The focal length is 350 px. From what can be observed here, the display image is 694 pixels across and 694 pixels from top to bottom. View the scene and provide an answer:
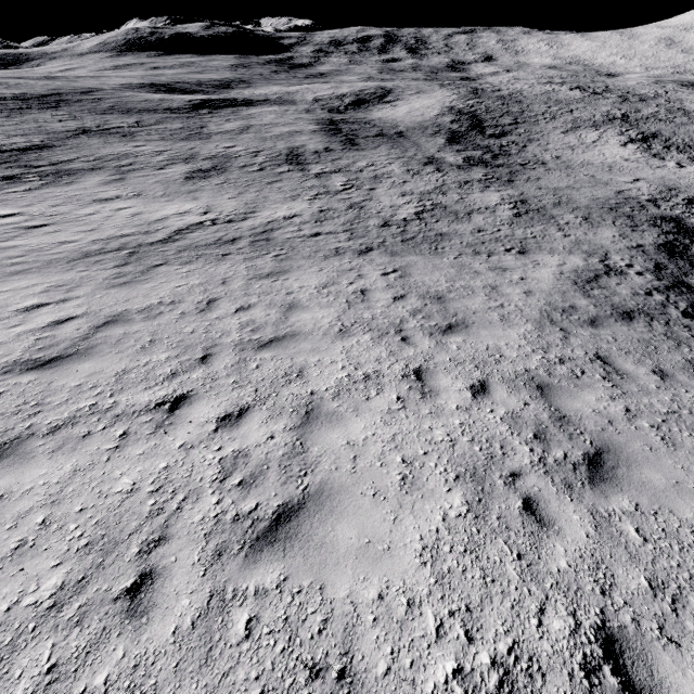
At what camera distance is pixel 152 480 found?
4238 millimetres

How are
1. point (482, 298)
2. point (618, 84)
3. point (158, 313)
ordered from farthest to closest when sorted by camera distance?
point (618, 84) → point (482, 298) → point (158, 313)

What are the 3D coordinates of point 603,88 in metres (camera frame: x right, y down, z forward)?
(44.94, -45.32, 60.81)

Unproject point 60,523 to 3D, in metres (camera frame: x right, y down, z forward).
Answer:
(-3.10, 1.90, 3.75)

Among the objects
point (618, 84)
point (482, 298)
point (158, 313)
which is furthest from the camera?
point (618, 84)

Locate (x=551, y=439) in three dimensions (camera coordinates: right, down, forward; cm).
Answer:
(296, 134, 502)

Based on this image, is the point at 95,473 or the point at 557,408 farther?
the point at 557,408

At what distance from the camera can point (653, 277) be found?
13.1 meters

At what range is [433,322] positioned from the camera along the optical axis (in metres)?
8.39

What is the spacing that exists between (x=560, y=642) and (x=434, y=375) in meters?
3.98

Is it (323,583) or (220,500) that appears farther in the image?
(220,500)

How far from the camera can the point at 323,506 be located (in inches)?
155

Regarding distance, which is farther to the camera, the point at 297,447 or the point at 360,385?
the point at 360,385

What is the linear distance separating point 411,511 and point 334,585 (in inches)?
44.6

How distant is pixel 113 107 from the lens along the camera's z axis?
42906mm

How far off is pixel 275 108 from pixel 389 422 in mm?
56536

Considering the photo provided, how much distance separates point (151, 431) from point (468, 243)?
13962 mm

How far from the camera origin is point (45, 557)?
135 inches

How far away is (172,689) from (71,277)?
457 inches

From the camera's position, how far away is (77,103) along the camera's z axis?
43.6 meters

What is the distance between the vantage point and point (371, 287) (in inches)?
400

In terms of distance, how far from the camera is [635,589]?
3.28 m

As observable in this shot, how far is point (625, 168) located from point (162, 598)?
41.5 m
